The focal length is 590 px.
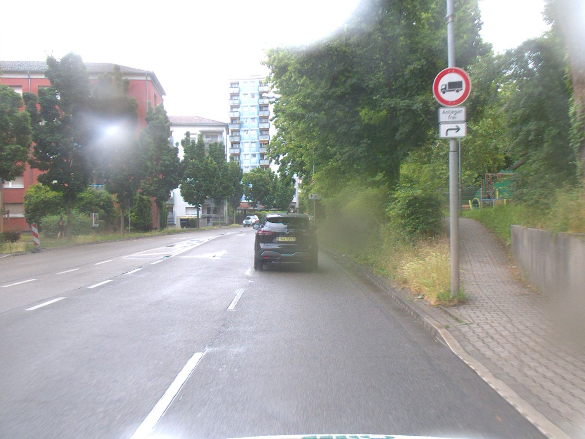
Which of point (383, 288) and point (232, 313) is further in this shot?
point (383, 288)

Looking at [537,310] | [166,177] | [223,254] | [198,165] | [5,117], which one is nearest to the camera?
[537,310]

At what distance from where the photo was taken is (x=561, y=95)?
34.4 ft

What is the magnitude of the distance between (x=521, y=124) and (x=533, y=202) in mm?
1515

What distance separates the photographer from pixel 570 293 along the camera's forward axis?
8.60 metres

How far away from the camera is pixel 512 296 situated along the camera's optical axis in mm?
9186

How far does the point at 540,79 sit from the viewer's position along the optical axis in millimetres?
11000

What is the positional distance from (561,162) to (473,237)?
5.09 m

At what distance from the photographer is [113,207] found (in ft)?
172

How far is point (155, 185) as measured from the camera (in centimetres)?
5448

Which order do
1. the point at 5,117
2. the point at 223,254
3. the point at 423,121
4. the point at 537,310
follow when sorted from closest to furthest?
the point at 537,310 < the point at 423,121 < the point at 223,254 < the point at 5,117

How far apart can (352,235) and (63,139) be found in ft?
66.5

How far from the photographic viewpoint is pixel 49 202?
47.4m

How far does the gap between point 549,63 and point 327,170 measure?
23497mm

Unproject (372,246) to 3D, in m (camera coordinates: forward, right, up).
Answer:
(18.61, 2.53, -0.83)

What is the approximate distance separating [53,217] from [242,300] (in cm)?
4084

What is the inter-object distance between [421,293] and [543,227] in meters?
2.39

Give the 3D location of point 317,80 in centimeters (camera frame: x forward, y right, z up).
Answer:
(1881, 79, 422)

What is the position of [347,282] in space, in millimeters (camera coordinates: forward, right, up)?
(13911, 1305, -1419)

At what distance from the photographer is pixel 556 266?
9.15 metres

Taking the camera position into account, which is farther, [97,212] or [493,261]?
[97,212]

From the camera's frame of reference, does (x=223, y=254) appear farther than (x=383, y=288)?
Yes

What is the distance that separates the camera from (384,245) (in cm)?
1553
